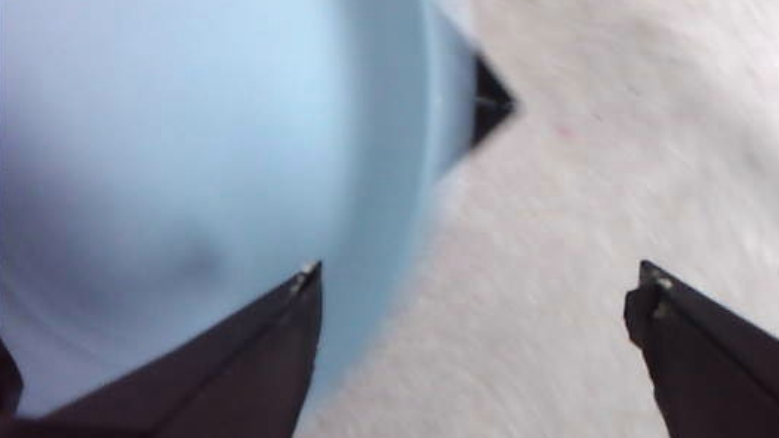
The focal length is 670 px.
Q: Is the blue plate at (190,61) at a distance of less than 2 inches from the tips of the gripper fingers?
A: No.
